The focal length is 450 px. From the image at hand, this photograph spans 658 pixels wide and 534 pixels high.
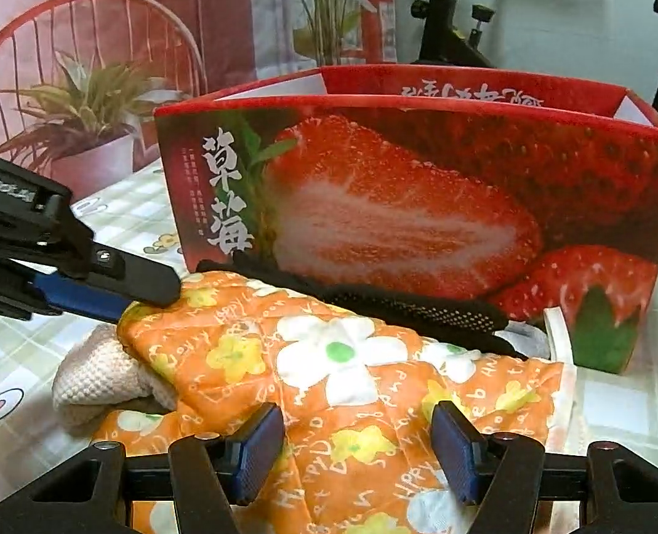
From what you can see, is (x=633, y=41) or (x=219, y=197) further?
(x=633, y=41)

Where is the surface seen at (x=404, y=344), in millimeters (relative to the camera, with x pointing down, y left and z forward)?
(28, -27, 164)

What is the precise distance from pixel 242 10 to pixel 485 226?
0.729m

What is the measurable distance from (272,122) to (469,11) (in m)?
1.005

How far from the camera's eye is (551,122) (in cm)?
17.0

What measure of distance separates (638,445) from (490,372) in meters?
0.090

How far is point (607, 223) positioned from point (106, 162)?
694 millimetres

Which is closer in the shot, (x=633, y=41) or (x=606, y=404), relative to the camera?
(x=606, y=404)

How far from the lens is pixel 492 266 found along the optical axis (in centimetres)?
21.5

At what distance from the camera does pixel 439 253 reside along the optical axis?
22.7 cm

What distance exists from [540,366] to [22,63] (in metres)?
0.714

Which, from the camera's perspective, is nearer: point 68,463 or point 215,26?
point 68,463

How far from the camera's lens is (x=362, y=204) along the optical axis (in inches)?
9.33

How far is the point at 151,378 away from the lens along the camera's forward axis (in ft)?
0.619

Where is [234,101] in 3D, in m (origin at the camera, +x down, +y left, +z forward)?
(-0.096, 0.055, 0.250)

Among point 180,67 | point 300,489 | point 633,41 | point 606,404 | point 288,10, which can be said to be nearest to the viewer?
point 300,489

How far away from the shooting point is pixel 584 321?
0.201 meters

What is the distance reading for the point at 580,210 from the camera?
0.180 metres

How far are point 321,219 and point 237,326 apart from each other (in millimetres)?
101

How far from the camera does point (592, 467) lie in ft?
0.233

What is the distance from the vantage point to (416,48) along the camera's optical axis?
44.92 inches

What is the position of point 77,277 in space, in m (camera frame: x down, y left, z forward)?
(0.002, 0.099, 0.161)

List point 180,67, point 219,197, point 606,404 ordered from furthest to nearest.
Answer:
1. point 180,67
2. point 219,197
3. point 606,404
